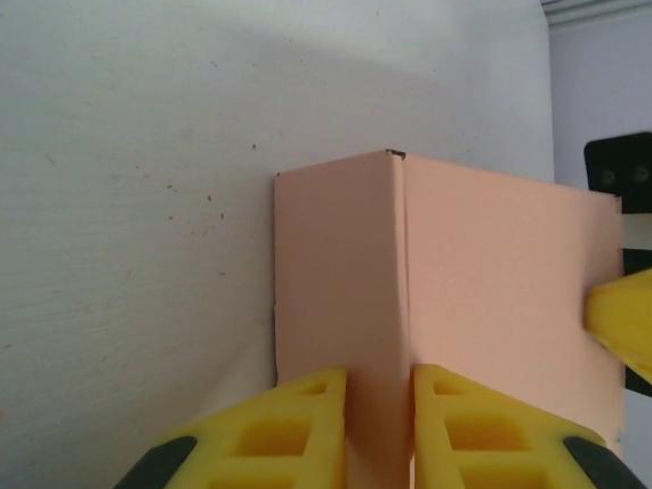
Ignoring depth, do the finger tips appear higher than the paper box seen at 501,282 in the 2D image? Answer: No.
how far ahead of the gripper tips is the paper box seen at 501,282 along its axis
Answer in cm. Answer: 2.7 cm ahead.
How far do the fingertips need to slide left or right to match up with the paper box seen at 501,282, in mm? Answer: About 33 mm to the right, I think.
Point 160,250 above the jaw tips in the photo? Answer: Yes.
